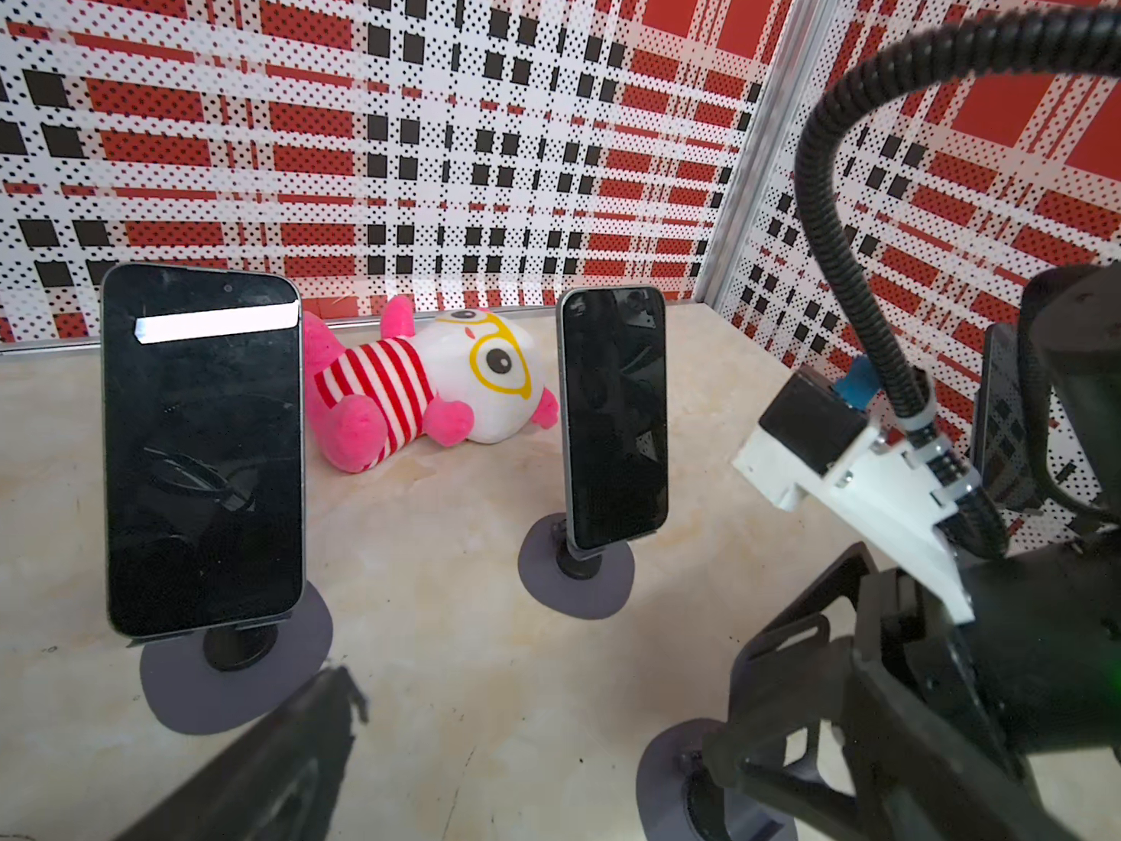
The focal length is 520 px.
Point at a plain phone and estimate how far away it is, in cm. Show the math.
Location: (609, 321)
Opposite edges: (610, 288), (619, 541)
Span in the image = √((619 - 610)² + (541 - 288)²) = 253 px
Actual span ≈ 14.4 cm
Depth = focal length × actual span / span in the image = 520 × 14.4 / 253 = 29.6 cm
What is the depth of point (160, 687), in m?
0.253
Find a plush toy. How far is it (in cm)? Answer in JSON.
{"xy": [441, 381], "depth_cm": 39.0}
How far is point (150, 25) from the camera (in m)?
0.377
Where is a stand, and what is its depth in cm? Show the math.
Location: (583, 586)
Opposite edges: (521, 544), (629, 595)
Span in the image = √((629 - 521)² + (595 - 544)²) = 119 px
Actual span ≈ 8.2 cm
Depth = focal length × actual span / span in the image = 520 × 8.2 / 119 = 35.8 cm
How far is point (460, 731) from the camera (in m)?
0.270
